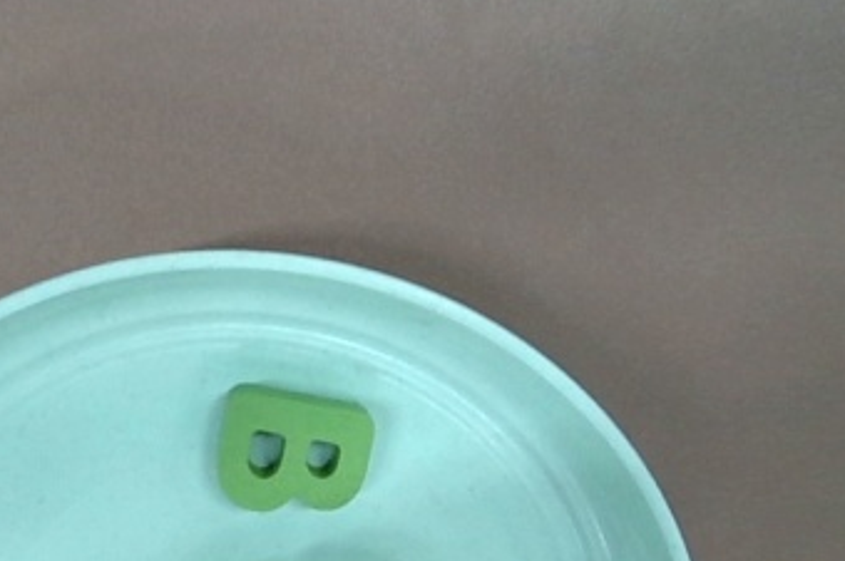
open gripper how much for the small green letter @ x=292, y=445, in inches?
1.2 inches
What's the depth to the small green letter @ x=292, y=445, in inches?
7.9 inches
